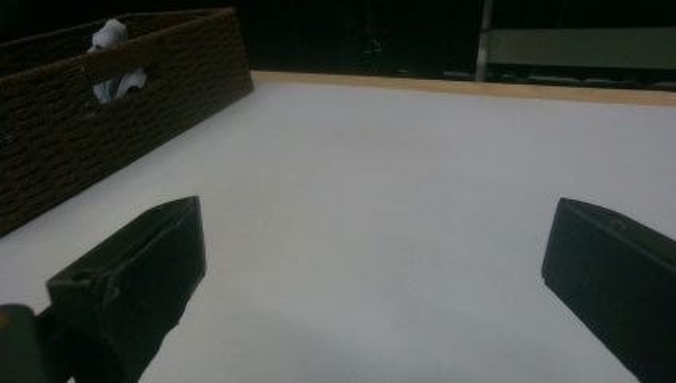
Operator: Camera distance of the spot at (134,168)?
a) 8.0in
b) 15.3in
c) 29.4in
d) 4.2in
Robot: b)
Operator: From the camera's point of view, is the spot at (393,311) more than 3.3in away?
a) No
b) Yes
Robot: b)
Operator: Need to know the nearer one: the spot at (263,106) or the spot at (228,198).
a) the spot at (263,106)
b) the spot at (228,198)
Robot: b)
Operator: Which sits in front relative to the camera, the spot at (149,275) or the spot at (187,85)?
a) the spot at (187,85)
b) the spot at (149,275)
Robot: b)
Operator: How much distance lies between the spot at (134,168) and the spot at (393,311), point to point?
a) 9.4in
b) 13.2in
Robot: b)
